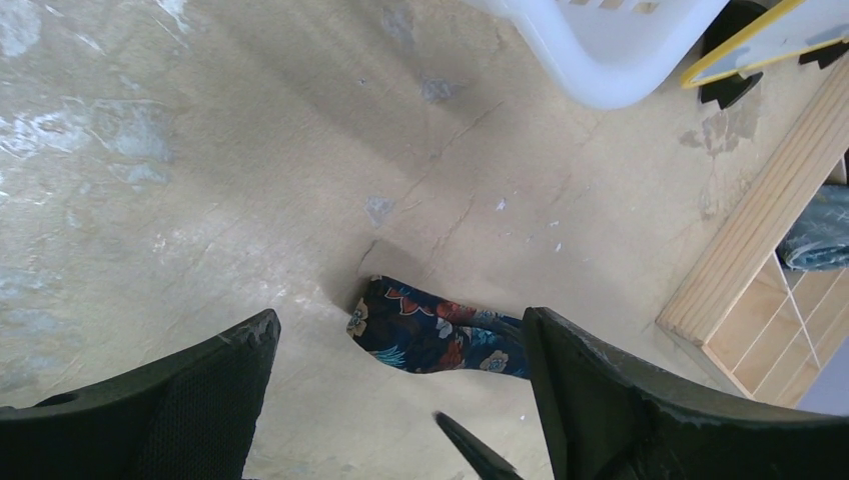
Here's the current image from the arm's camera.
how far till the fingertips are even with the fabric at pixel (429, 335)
approx. 34 mm

